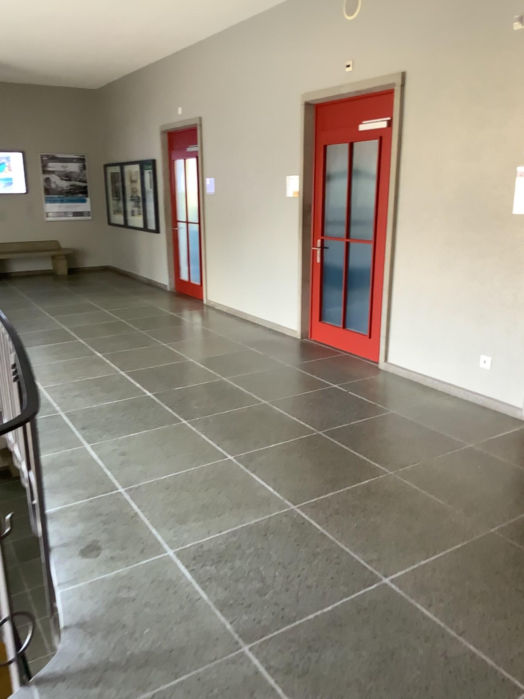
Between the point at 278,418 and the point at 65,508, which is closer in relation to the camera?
the point at 65,508

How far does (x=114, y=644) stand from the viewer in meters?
2.10

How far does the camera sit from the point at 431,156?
14.6ft

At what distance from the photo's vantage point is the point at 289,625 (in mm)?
2191

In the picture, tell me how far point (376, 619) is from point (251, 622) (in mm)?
481

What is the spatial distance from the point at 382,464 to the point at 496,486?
64 cm

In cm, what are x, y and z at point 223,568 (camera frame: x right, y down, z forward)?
(-16, 99, 254)

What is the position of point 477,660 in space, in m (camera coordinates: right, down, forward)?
(0.75, 1.11, 2.01)

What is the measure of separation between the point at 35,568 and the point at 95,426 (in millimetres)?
2018

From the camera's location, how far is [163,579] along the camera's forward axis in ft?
8.06

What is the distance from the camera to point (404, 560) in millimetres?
2570

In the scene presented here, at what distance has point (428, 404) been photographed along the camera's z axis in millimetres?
4391

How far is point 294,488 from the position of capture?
3.19m

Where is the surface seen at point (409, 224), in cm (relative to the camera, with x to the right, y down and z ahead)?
(122, -97, 475)

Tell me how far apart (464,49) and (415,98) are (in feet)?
1.66

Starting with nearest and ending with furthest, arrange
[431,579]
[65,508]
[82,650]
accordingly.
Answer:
[82,650] → [431,579] → [65,508]

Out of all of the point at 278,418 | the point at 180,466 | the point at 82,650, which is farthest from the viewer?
the point at 278,418

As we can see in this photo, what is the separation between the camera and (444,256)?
4.49 m

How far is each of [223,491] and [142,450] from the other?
748 millimetres

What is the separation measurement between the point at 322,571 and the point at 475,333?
2505mm

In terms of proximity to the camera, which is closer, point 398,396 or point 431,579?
point 431,579

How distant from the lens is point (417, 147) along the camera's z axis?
4.55m

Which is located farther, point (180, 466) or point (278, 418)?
point (278, 418)
